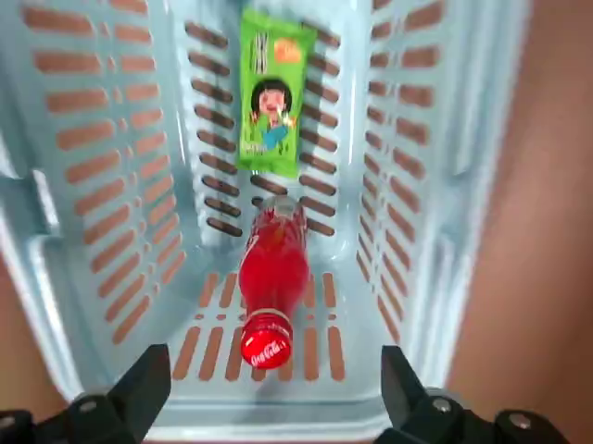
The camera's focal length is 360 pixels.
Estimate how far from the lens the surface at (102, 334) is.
about 22.6 centimetres

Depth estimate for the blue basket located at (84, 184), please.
about 20.9 centimetres

